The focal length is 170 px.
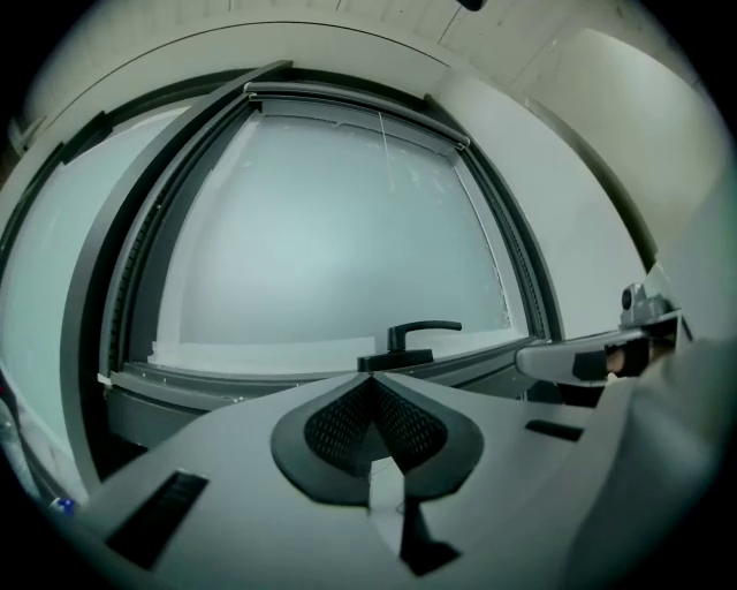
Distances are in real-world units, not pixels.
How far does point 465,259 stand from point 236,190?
1.833 feet

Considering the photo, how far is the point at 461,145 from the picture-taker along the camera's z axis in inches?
20.70

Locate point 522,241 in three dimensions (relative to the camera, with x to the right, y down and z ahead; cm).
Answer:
(43.7, -14.7, 39.2)

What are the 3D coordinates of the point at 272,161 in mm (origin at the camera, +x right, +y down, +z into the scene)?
(-232, -314, 326)

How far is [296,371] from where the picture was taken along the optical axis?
8.92 inches

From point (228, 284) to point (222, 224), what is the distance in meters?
0.124

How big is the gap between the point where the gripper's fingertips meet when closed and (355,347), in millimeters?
163

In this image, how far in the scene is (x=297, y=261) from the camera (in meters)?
0.281

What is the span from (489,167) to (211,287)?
0.860m

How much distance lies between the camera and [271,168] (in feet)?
1.048

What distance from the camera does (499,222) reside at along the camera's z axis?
1.428 ft

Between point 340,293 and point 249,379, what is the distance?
18.2cm

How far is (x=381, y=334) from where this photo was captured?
0.288 meters

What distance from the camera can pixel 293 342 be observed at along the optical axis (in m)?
0.242

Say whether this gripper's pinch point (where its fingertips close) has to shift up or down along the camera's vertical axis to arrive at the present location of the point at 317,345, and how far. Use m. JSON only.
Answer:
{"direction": "down", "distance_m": 0.026}

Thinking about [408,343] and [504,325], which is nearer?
[408,343]

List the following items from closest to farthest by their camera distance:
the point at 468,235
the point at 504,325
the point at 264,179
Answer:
the point at 264,179
the point at 504,325
the point at 468,235

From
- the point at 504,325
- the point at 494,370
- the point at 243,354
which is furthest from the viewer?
the point at 504,325

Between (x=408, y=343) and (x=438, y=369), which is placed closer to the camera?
(x=438, y=369)

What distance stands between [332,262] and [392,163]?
39.5 centimetres

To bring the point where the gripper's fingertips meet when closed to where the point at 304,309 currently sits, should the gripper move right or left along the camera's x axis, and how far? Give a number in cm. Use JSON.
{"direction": "left", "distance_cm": 10.9}

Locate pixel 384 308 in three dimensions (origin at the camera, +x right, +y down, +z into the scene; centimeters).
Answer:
(2.6, 2.7, 30.5)

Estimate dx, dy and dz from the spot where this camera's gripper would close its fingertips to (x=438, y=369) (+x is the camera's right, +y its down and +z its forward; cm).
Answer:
(8.7, 5.2, 11.0)

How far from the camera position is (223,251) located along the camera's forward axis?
9.56 inches

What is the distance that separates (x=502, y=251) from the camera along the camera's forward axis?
1.403 feet

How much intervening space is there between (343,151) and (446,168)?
0.406 metres

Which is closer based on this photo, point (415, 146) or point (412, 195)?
point (412, 195)
